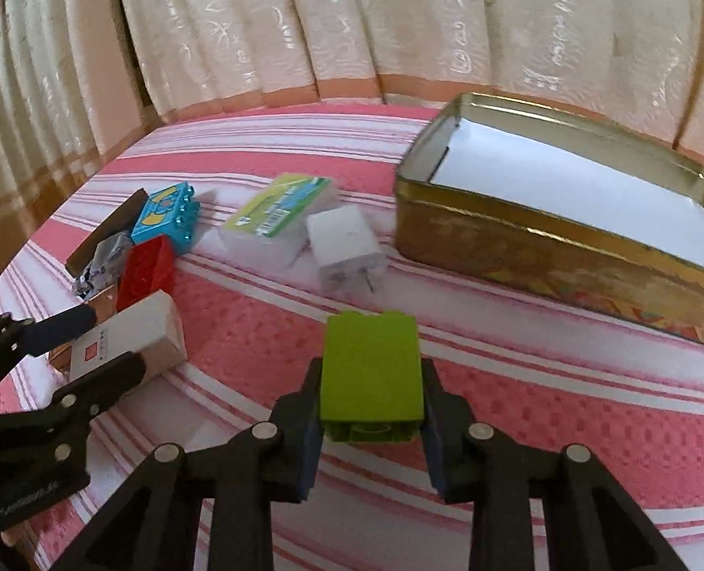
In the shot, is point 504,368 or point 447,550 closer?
point 447,550

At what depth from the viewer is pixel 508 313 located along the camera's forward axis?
0.159 meters

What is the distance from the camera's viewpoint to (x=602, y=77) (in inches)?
9.72

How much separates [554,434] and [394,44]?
1.471ft

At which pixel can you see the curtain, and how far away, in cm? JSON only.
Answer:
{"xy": [366, 10], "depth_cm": 32.4}

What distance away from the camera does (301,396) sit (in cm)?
9.4

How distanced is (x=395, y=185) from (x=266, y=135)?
27.7cm

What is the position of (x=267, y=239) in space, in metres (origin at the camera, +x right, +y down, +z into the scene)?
(-0.048, -0.026, 0.184)

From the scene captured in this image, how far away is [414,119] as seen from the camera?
1.165 ft

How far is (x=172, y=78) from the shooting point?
0.455 meters

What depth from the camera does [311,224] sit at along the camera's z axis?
0.196 m

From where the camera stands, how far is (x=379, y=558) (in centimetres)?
9.2

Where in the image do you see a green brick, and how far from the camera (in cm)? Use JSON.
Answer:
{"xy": [372, 370], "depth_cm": 9.9}

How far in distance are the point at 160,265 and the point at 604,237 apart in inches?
10.03

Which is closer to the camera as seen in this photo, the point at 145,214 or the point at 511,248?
the point at 511,248

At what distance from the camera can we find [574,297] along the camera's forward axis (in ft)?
0.499

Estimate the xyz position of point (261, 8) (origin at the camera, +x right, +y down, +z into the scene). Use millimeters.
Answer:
(-129, -375, 319)

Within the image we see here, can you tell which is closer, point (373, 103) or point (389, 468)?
point (389, 468)

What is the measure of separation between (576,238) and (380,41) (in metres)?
0.385

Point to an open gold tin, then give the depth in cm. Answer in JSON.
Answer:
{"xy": [581, 262], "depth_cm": 13.6}
